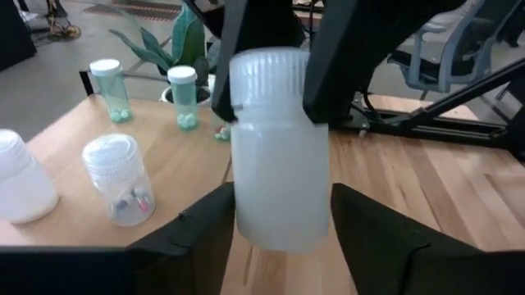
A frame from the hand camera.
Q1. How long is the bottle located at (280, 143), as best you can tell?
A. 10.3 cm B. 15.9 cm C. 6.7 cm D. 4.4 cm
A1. C

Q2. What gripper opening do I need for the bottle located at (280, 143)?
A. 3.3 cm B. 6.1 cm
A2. A

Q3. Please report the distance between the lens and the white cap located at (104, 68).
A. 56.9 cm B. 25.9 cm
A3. B

